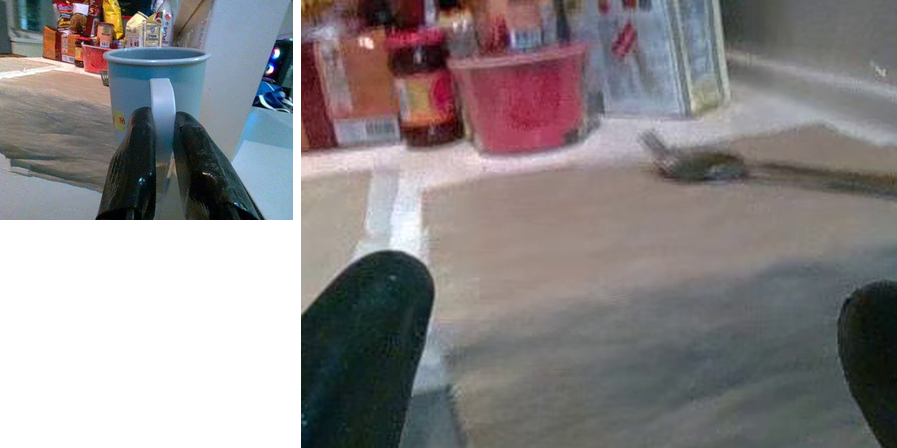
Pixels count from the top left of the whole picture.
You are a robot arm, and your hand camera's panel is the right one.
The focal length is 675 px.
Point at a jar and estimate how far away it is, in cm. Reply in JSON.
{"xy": [426, 86], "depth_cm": 63.2}
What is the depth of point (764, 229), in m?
0.367
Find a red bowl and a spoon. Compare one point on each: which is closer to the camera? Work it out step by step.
Red bowl: at (524, 97), depth ~ 55.9 cm
Spoon: at (785, 172), depth ~ 44.4 cm
Depths: 44.4 < 55.9
Closer: spoon
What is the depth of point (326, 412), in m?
0.065
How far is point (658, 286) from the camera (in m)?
0.322
